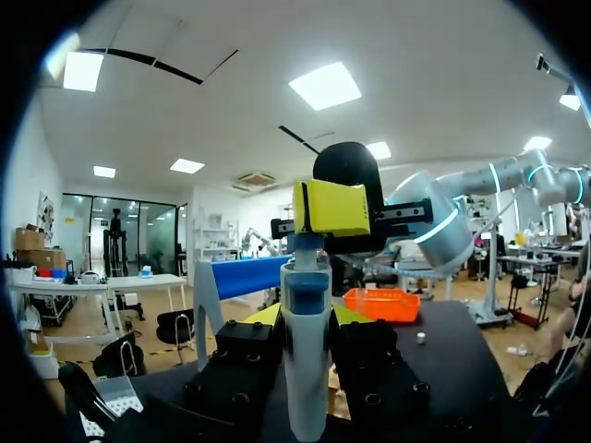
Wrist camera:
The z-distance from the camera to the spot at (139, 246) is 4.0 metres.
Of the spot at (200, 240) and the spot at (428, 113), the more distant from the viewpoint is the spot at (200, 240).
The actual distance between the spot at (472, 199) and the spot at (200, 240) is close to 5.2 metres.
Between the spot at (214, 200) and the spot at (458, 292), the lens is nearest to the spot at (458, 292).
